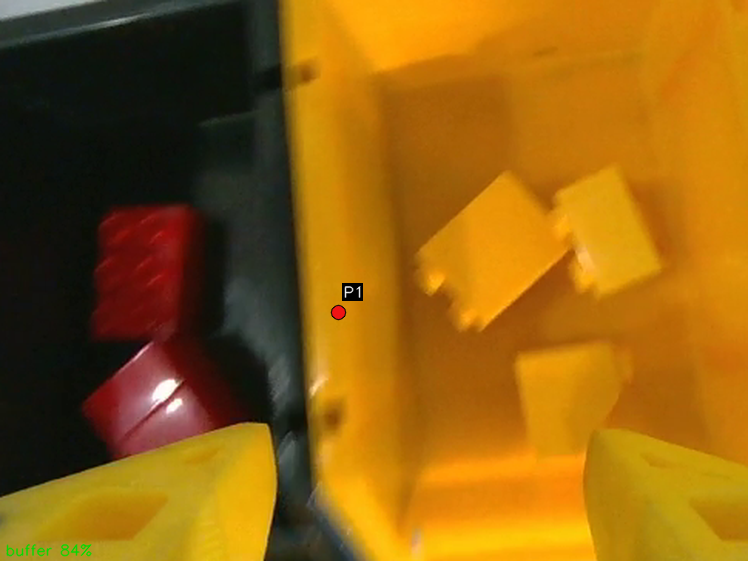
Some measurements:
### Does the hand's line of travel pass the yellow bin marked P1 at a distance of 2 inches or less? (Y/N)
Y

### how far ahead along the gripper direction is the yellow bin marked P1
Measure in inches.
2.3 inches

